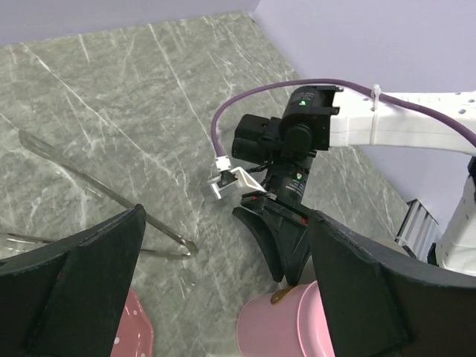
### Is the pink cup found on the right side of the jaws from the camera's view? Yes or no?
Yes

